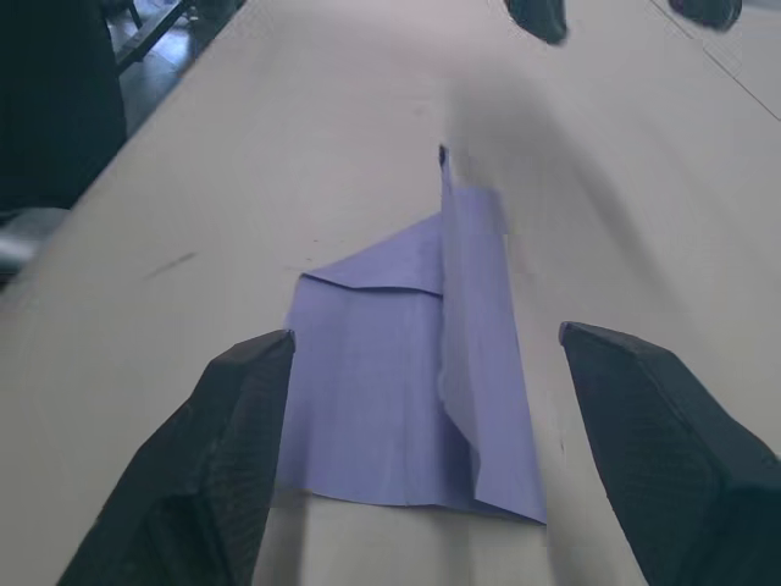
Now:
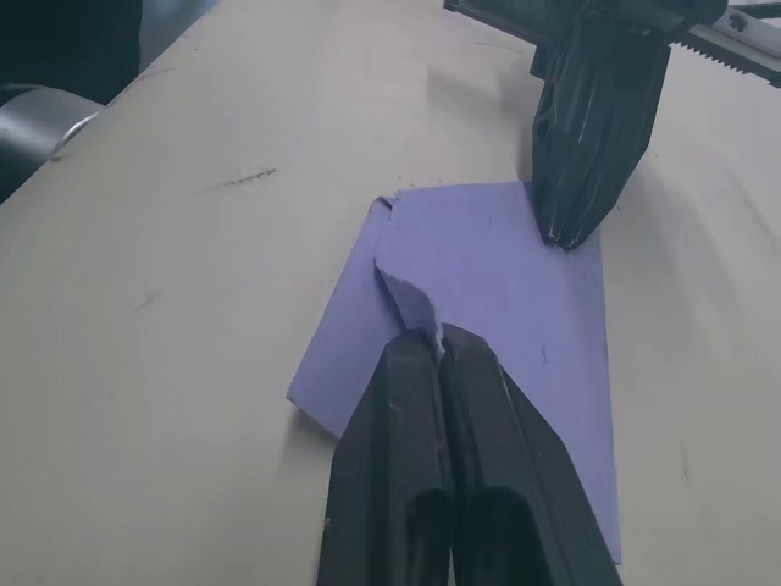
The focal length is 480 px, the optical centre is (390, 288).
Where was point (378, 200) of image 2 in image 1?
moved
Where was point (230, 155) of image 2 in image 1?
[153, 238]
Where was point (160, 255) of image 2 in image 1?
[91, 336]
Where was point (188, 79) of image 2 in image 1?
[117, 179]
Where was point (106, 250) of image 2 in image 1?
[45, 340]
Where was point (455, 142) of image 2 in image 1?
[364, 184]
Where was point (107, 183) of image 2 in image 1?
[46, 283]
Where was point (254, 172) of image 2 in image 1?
[175, 249]
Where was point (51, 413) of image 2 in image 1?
out of view
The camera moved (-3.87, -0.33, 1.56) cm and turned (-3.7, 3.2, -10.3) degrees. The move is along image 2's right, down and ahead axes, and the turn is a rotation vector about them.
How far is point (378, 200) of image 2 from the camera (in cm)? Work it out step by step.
Same point in image 1: it moved, so can't triangulate
Depth ≈ 14.4 cm
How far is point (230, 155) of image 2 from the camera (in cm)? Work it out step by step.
Same point in image 1: (153, 238)
Lens distortion: small
Corrected for the turn = (153, 238) rotated by (3.7, -3.2, 10.3) degrees = (132, 159)
Parallax in x = 132 - 230 = -98 px
Pixels from centre = 132 - 390 = -258 px
Depth = (focal length · move right - pixels from centre · move ahead) / parallax = (480 · (-3.87) - (-258) · 1.56) / (-98) = (-1857.6 - (-402.48)) / (-98) = -1455.12 / (-98) = 14.8 cm
